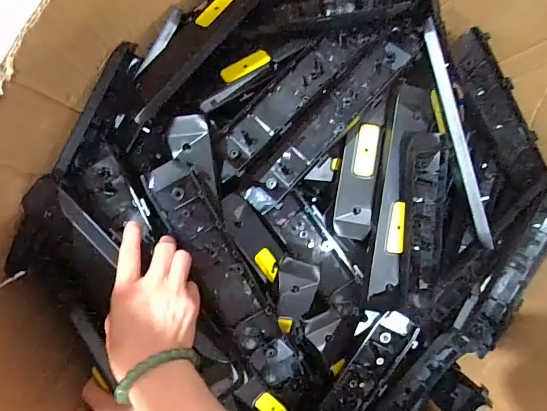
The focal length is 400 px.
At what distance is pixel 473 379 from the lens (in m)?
0.55

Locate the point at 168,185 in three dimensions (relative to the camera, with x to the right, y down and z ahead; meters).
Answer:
(-0.114, -0.022, 0.429)

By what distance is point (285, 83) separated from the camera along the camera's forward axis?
0.47 metres

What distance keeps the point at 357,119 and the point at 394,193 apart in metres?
0.10

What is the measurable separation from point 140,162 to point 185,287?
0.588 ft

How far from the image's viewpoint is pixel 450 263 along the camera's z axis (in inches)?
19.57

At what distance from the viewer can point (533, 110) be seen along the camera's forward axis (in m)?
0.52

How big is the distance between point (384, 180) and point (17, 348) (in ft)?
1.42

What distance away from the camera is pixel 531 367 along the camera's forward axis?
488mm

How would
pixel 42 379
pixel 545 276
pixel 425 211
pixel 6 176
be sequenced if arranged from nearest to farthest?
pixel 6 176, pixel 42 379, pixel 425 211, pixel 545 276

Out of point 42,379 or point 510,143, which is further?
point 510,143

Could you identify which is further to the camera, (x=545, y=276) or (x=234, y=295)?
(x=545, y=276)

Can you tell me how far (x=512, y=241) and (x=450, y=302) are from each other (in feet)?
0.41

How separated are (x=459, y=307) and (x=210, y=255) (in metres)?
0.33

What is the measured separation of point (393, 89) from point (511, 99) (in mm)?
156

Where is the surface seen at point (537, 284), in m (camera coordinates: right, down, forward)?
(0.358, 0.107, 0.538)

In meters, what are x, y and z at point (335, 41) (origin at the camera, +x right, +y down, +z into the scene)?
(0.075, -0.196, 0.476)

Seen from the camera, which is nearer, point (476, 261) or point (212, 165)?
point (212, 165)

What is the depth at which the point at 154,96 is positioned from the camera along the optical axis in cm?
42.7

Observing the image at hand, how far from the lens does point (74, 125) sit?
0.42 m

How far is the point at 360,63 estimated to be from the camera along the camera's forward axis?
47.7 centimetres

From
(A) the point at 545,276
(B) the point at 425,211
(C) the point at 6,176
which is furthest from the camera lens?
(A) the point at 545,276

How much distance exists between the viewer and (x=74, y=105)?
41.7 centimetres
